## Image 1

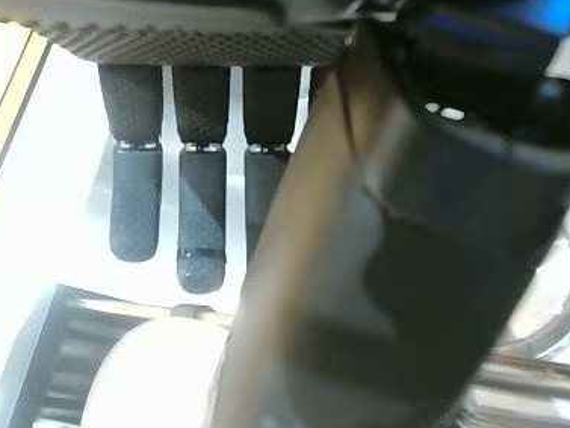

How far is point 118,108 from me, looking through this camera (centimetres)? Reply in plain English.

It's 12 centimeters away.

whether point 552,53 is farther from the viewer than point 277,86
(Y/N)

N.

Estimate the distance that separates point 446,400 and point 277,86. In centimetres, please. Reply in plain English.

Roughly 9 centimeters in a straight line.

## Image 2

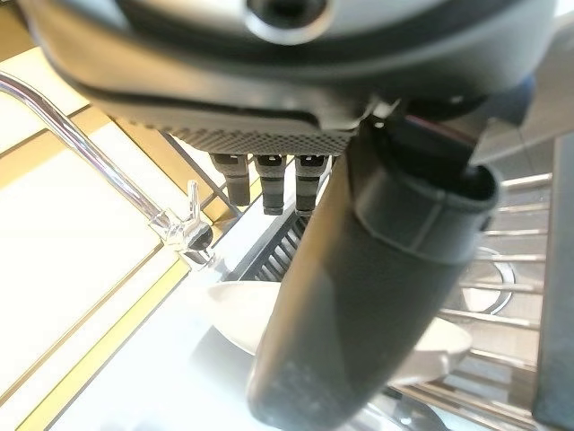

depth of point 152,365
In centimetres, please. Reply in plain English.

I'd estimate 34 centimeters.

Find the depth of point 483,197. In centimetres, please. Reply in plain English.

Close to 5 centimeters.

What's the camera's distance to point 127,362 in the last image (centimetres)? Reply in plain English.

That's 34 centimeters.

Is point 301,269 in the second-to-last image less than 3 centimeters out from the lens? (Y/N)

N.

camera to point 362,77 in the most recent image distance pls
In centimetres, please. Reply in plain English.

Close to 5 centimeters.

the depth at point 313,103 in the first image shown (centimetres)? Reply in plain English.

The depth is 6 centimeters.

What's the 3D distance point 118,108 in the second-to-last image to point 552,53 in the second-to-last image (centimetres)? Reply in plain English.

Roughly 10 centimeters.

